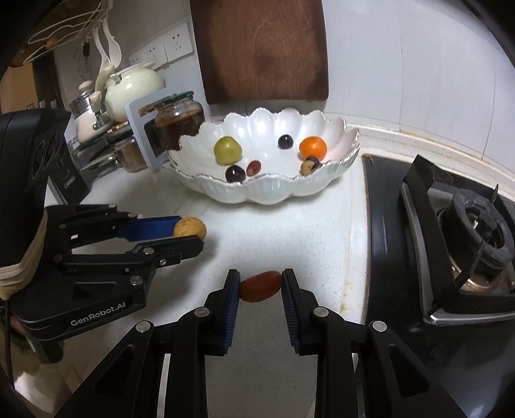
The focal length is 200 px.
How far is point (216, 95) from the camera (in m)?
0.369
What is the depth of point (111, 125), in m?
0.379
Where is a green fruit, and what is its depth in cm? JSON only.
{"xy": [228, 150], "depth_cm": 30.6}
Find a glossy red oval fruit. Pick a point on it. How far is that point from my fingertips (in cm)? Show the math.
Where the fingertips would meet: at (262, 275), depth ≈ 12.9 cm
Glossy red oval fruit: at (258, 288), depth ≈ 11.6 cm
Ahead = object depth − fingertip depth = 11.6 − 12.9 = -1.3 cm
Right of the fingertips ≈ -0.2 cm
Down from the fingertips ≈ 0.4 cm
Straight-line distance = √(ahead² + right² + down²) = √((-1.3)² + (-0.2)² + 0.4²) = 1.4 cm
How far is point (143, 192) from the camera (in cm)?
33.7
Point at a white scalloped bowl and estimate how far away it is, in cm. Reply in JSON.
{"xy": [258, 131], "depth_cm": 37.7}
